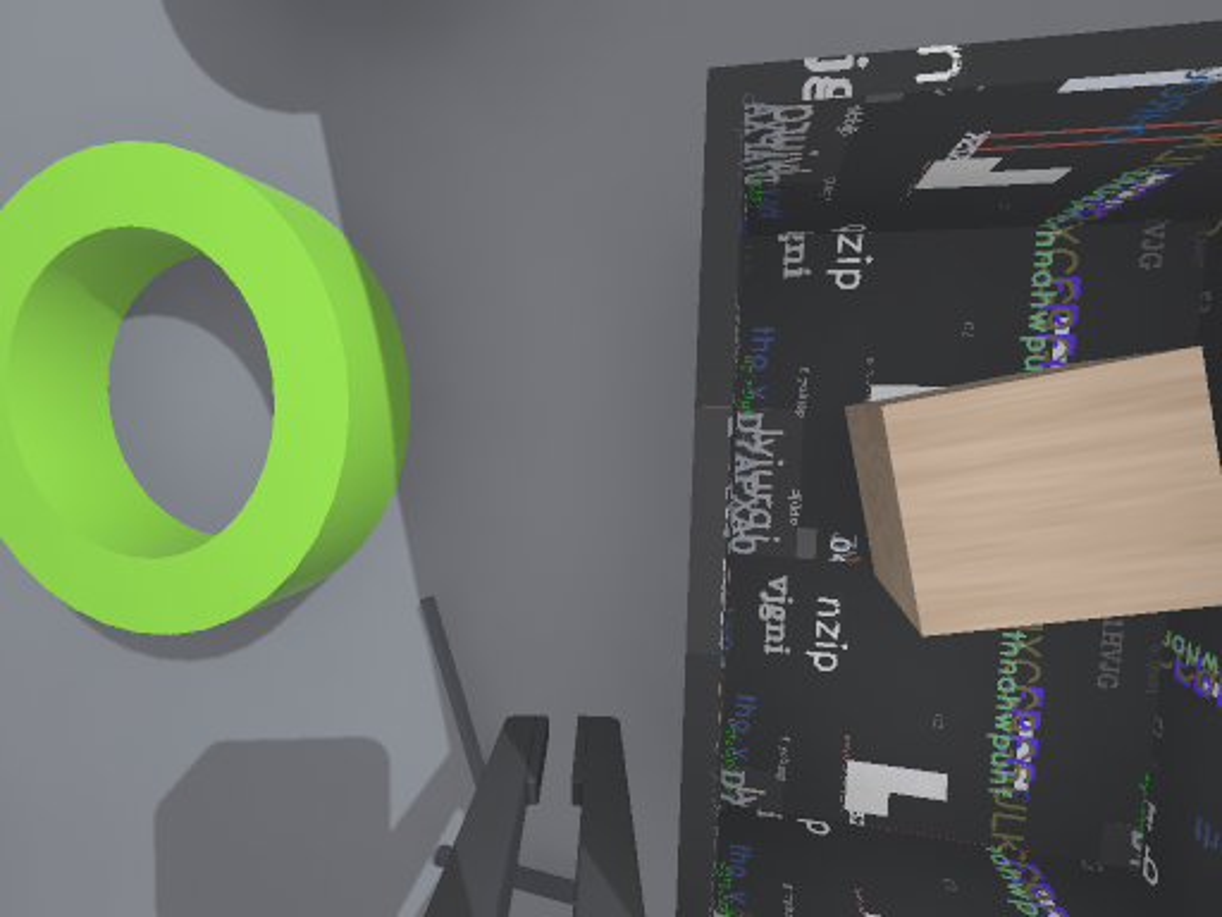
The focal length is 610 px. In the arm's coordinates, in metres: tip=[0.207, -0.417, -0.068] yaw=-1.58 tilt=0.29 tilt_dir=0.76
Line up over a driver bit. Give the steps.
Driver bit: pixel (454, 688)
Spot straight below the gripper: (601, 658)
Gap right in the image ≈ -0.037 m
Gap up in the image ≈ -0.009 m
Image right, in the arm's axes = (cos(yaw), sin(yaw)) = (cos(-1.58), sin(-1.58)) = (-0.009, -1.000)
Image up, in the arm's axes = (-sin(yaw), cos(yaw)) = (1.000, -0.009)
Move = gap right * image right + gap up * image up = -0.037 * (-0.009, -1.000) + (-0.009) * (1.000, -0.009) = (-0.009, 0.037) m
Goal = tip + move = (0.207, -0.417) + (-0.009, 0.037) = (0.198, -0.380) m
Distance to move = sqrt((-0.009)^2 + 0.037^2) = 0.038 m
Lined up to begin with (within 0.02 m)? 0.038 >= 0.02, so no
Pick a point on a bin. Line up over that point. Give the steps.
Bin: pixel (903, 292)
Spot straight below the gripper: (601, 658)
Gap right in the image ≈ 0.062 m
Gap up in the image ≈ 0.084 m
Image right, in the arm's axes = (cos(yaw), sin(yaw)) = (cos(-1.58), sin(-1.58)) = (-0.009, -1.000)
Image up, in the arm's axes = (-sin(yaw), cos(yaw)) = (1.000, -0.009)
Move = gap right * image right + gap up * image up = 0.062 * (-0.009, -1.000) + 0.084 * (1.000, -0.009) = (0.083, -0.063) m
Goal = tip + move = (0.207, -0.417) + (0.083, -0.063) = (0.290, -0.480) m
Distance to move = sqrt(0.083^2 + (-0.063)^2) = 0.104 m
Lined up to begin with (within 0.02 m)? 0.104 >= 0.02, so no
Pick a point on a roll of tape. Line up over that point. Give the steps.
Roll of tape: pixel (63, 402)
Spot straight below the gripper: (601, 658)
Gap right in the image ≈ -0.144 m
Gap up in the image ≈ 0.061 m
Image right, in the arm's axes = (cos(yaw), sin(yaw)) = (cos(-1.58), sin(-1.58)) = (-0.009, -1.000)
Image up, in the arm's axes = (-sin(yaw), cos(yaw)) = (1.000, -0.009)
Move = gap right * image right + gap up * image up = -0.144 * (-0.009, -1.000) + 0.061 * (1.000, -0.009) = (0.062, 0.143) m
Goal = tip + move = (0.207, -0.417) + (0.062, 0.143) = (0.269, -0.274) m
Distance to move = sqrt(0.062^2 + 0.143^2) = 0.156 m
Lined up to begin with (within 0.02 m)? 0.156 >= 0.02, so no
